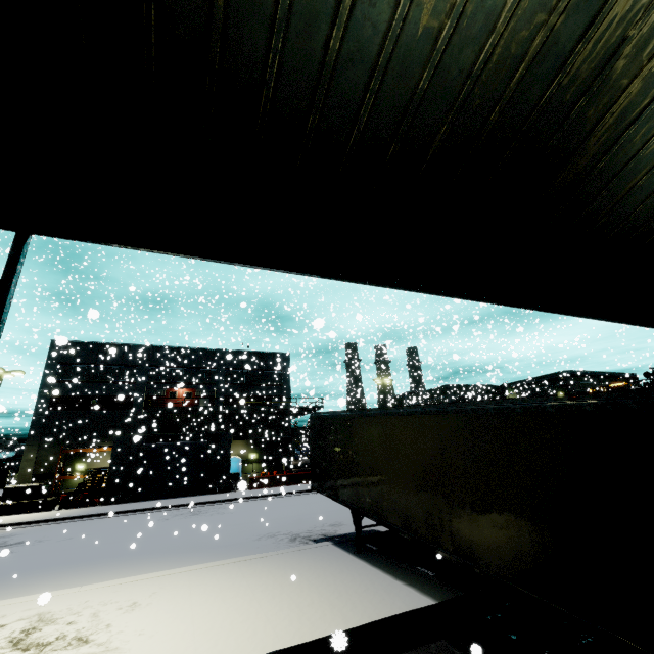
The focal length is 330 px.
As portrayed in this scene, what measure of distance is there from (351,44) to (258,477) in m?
30.8

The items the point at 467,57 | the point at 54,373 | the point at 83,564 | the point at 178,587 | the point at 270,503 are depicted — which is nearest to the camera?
the point at 467,57

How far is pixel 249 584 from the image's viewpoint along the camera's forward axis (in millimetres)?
7746

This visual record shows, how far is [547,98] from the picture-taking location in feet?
11.7

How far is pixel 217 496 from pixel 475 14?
29.3 meters

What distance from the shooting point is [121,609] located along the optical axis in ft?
22.5

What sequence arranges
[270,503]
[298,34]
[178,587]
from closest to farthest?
[298,34], [178,587], [270,503]

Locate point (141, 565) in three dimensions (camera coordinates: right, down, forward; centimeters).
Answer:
(-599, 771, 1056)

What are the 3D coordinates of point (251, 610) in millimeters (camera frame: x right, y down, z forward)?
(-1476, 5572, 6426)

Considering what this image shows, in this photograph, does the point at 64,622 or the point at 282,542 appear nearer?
the point at 64,622

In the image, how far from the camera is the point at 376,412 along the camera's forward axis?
8836 millimetres

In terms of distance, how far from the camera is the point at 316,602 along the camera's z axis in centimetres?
659

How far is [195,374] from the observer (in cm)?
3747

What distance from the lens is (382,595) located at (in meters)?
6.71

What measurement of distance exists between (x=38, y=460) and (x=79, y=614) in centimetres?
3171

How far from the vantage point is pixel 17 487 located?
74.8 ft

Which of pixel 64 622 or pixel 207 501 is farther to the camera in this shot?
pixel 207 501

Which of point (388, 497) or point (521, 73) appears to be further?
point (388, 497)

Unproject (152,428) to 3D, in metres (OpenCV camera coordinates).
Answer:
(-18.07, 10.54, 33.91)

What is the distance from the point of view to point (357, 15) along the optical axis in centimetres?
275

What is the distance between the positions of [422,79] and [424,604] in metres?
8.32

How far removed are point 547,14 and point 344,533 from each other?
14.8 meters

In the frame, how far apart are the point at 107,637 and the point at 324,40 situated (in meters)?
9.33
